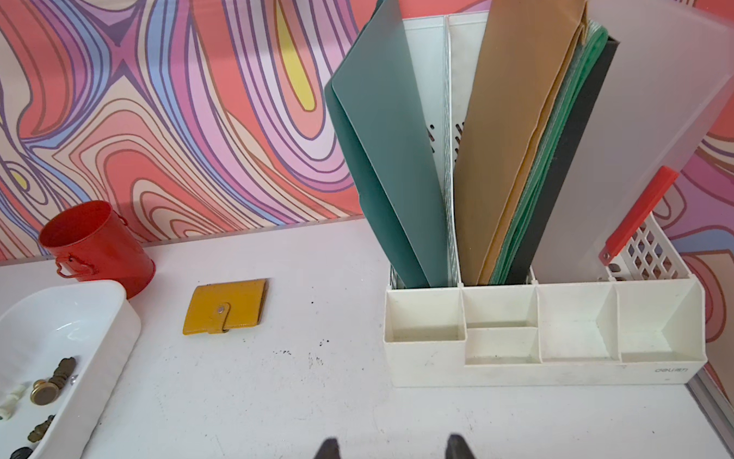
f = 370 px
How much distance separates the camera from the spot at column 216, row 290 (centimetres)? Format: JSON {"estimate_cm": 55.6}
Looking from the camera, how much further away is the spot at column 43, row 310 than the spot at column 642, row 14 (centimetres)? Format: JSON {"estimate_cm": 21.9}
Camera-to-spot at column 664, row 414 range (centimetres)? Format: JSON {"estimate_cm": 35.5}
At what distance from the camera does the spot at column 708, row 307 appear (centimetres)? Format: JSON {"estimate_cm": 40.7}
